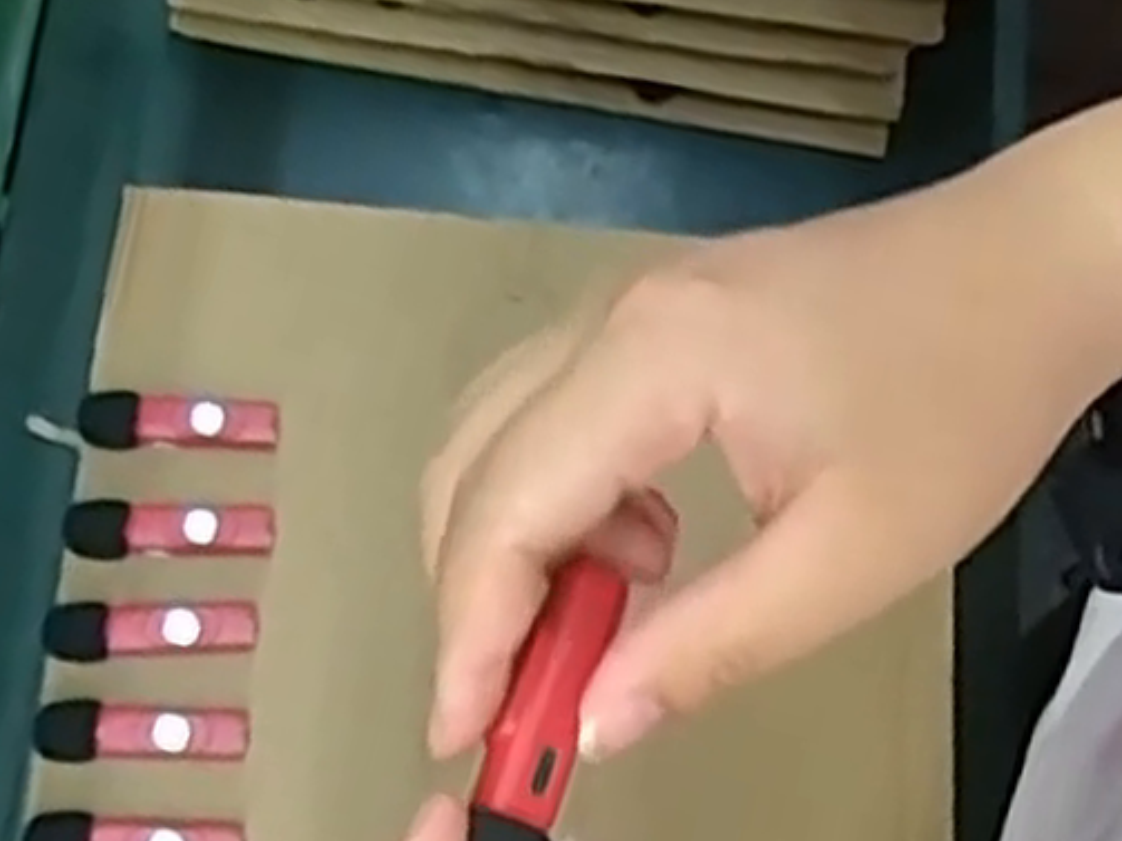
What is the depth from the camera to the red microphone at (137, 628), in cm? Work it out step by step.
Opposite edges: (42, 633), (258, 633)
True span across the line of sight ≈ 6.9 cm
Apparent span = 258 - 42 = 216 px
Focal length ≈ 1670 px
Depth = focal length × true span / apparent span = 1670 × 6.9 / 216 = 53.3 cm
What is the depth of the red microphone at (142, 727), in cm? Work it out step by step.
Opposite edges: (34, 731), (249, 731)
True span across the line of sight ≈ 6.8 cm
Apparent span = 249 - 34 = 215 px
Depth = focal length × true span / apparent span = 1670 × 6.8 / 215 = 52.8 cm
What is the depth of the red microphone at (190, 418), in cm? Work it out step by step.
Opposite edges: (77, 420), (279, 421)
True span across the line of sight ≈ 6.8 cm
Apparent span = √((279 - 77)² + (421 - 420)²) = 202 px
Depth = focal length × true span / apparent span = 1670 × 6.8 / 202 = 56.2 cm
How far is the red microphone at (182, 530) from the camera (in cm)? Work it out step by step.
Opposite edges: (64, 530), (274, 530)
True span across the line of sight ≈ 6.9 cm
Apparent span = 274 - 64 = 210 px
Depth = focal length × true span / apparent span = 1670 × 6.9 / 210 = 54.9 cm
